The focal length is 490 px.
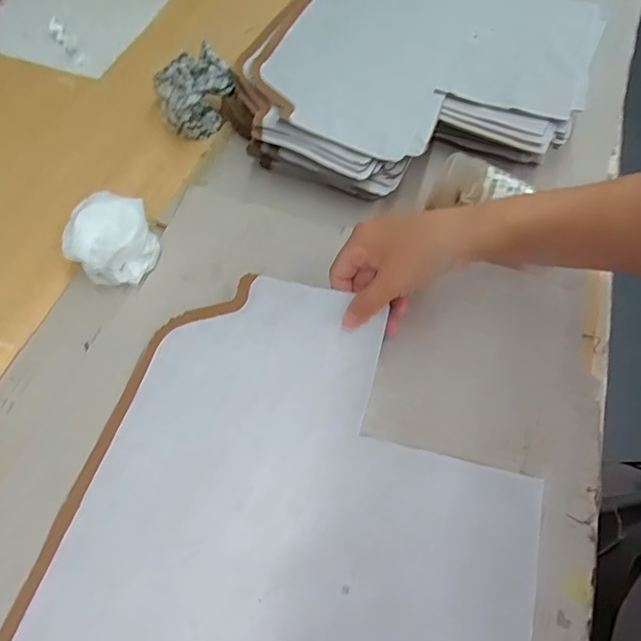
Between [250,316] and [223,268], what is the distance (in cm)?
6.9

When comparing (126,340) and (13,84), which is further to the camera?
(13,84)

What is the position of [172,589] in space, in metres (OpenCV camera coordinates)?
(-0.096, 0.174, 0.319)

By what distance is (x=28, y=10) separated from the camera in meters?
0.625

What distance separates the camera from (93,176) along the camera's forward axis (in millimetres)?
504

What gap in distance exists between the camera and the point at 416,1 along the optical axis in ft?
1.886

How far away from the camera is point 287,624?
1.015 ft

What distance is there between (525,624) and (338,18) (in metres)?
0.631

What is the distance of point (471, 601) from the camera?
313 mm

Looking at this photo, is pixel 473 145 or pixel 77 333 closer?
pixel 77 333

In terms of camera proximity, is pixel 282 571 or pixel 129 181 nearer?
pixel 282 571

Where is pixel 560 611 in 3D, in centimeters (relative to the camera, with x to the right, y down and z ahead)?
(15.0, 18.2, 30.8)

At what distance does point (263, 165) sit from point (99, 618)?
40.1 cm

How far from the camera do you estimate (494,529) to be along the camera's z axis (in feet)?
1.082

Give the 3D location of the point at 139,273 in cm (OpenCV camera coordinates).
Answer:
(-16.0, -4.1, 43.7)

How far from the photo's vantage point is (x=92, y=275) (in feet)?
1.417

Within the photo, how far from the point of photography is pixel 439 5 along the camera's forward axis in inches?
22.40

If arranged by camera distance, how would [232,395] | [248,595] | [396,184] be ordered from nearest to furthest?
[248,595] < [232,395] < [396,184]

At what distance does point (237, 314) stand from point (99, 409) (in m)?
0.135

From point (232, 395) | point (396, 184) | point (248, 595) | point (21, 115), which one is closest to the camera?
point (248, 595)

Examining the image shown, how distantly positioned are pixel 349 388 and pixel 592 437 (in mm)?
180

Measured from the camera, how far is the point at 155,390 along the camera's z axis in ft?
1.266

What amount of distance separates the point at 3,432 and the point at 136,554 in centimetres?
15.1
